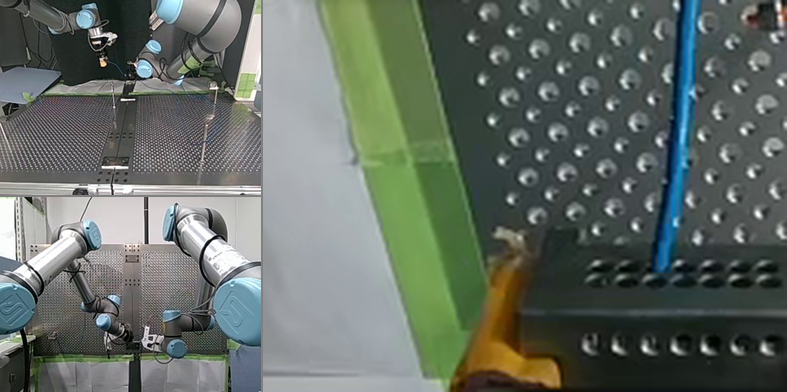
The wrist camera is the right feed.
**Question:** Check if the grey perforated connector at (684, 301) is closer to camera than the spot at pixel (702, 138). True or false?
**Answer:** true

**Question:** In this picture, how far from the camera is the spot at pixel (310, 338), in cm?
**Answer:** 53.0

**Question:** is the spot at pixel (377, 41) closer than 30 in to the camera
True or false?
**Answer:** true

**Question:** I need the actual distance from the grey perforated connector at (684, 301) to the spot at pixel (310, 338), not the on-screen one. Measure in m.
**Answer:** 0.442

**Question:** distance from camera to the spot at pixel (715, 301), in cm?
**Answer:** 11.3

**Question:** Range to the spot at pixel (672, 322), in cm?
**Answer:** 11.2

